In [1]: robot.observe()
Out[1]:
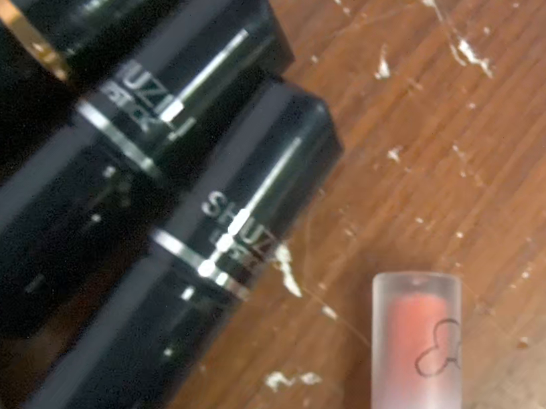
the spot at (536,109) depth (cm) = 10.8
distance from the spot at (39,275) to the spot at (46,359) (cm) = 2.4
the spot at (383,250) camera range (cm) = 10.4
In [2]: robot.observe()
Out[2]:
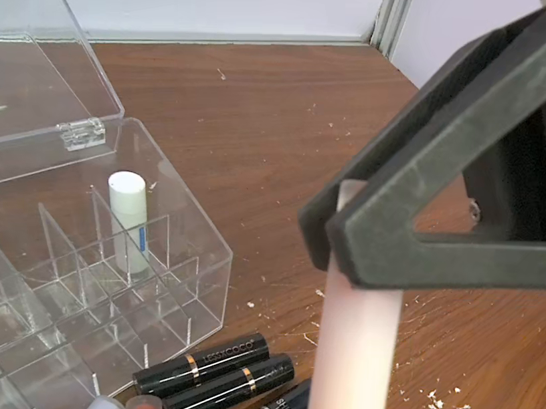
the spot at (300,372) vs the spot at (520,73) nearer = spot at (520,73)
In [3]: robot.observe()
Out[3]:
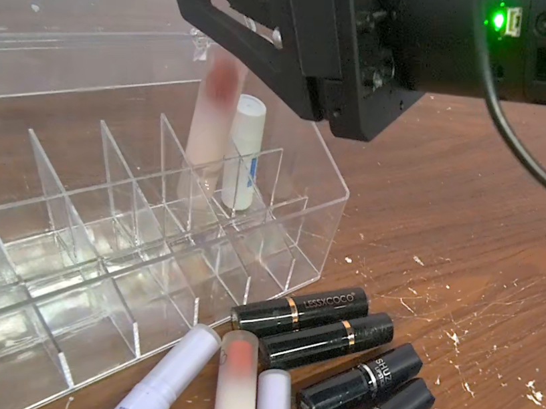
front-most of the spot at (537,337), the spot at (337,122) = spot at (337,122)
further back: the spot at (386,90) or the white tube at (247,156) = white tube at (247,156)
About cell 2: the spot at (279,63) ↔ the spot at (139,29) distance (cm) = 15.2
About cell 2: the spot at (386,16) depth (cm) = 78.4
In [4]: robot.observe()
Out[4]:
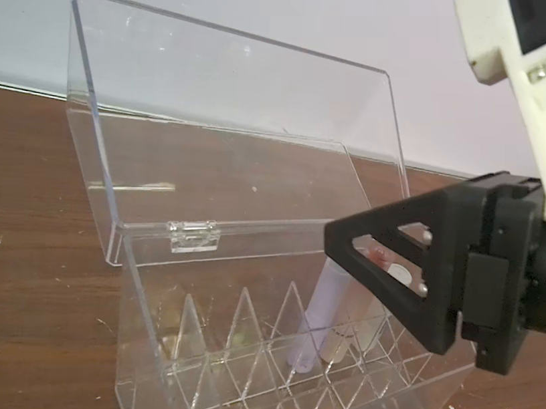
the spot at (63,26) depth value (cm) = 48.7
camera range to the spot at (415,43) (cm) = 55.6
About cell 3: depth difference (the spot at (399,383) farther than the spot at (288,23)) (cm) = 8.1
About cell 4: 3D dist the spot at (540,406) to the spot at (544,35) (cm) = 30.5
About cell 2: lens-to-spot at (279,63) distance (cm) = 63.9
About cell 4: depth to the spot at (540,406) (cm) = 32.5
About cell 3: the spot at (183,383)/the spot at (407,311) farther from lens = spot at (407,311)
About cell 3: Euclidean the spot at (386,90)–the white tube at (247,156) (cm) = 15.7
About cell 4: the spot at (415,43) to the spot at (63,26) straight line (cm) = 34.5
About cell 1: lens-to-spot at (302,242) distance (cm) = 10.7
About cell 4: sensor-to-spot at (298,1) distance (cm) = 50.6
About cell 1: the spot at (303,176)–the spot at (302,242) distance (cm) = 2.0
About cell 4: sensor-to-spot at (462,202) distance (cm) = 15.8
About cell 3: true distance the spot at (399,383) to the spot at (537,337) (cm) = 14.2
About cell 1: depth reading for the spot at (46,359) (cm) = 10.8
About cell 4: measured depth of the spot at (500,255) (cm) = 14.5
